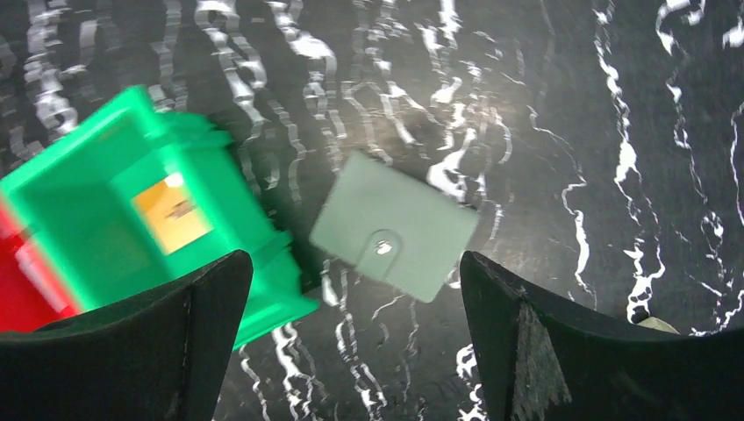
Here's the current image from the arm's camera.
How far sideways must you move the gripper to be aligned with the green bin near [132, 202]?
left 19 centimeters
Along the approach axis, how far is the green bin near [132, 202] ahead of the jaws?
13 centimeters
